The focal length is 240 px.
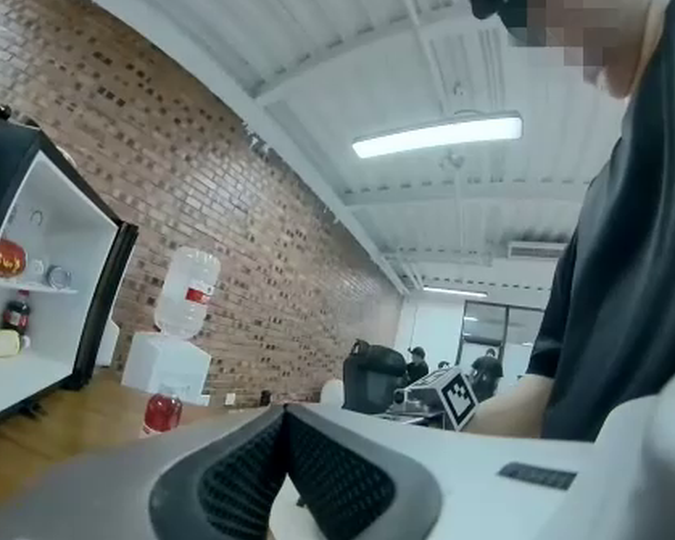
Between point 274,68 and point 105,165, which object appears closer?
point 105,165

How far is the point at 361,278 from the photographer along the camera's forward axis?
388.2 cm

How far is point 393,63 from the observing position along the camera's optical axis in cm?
152.7

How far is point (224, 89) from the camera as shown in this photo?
1.498 m

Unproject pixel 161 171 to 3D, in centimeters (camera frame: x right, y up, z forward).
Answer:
(-103.3, 62.2, 117.0)

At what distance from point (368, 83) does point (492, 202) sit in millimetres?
1782

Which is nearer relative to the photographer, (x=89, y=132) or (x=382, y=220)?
(x=89, y=132)

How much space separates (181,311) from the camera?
0.975 meters

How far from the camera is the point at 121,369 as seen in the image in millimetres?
978

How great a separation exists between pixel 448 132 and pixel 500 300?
4.431 meters

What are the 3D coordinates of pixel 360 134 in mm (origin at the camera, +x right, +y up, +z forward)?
(265, 1341, 2302)

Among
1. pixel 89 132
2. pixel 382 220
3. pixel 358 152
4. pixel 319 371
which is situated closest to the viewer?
pixel 89 132

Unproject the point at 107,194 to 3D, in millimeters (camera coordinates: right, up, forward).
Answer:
(-1195, 431, 900)

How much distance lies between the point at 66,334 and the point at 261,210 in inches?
67.35

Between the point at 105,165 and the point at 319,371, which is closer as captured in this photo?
the point at 105,165

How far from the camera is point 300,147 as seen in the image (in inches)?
99.17

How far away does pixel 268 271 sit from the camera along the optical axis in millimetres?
2065

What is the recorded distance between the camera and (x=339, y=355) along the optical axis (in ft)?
11.268

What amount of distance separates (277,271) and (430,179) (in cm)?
202.5

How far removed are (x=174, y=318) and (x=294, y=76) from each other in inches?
74.56

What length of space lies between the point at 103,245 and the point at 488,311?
5.907m

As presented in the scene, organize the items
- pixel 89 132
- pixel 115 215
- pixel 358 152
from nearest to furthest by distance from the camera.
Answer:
pixel 115 215 → pixel 89 132 → pixel 358 152

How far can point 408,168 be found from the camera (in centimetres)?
266.3
